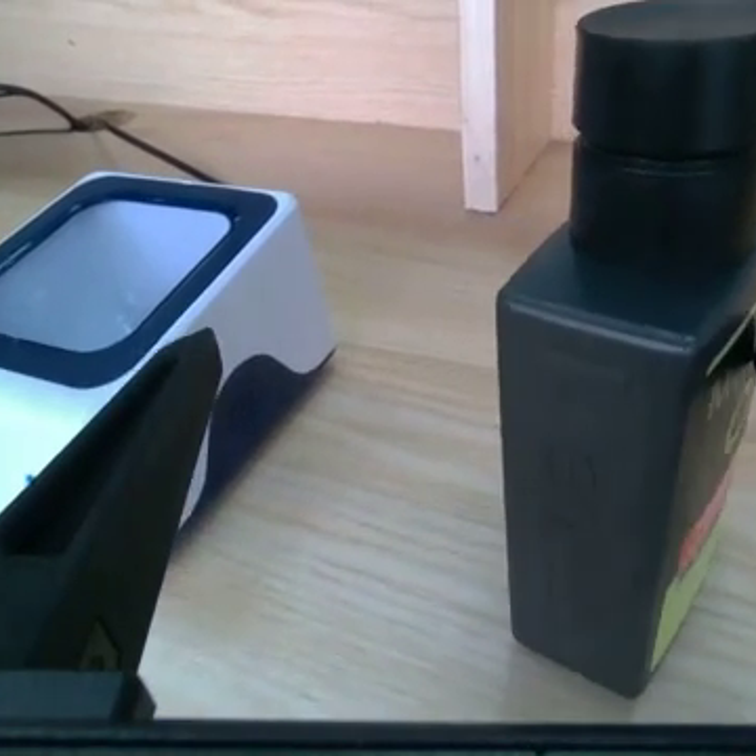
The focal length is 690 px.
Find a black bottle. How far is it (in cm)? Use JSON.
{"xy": [637, 301], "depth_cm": 10.4}
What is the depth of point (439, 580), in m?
0.187
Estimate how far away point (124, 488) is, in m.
0.085
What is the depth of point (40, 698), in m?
0.058
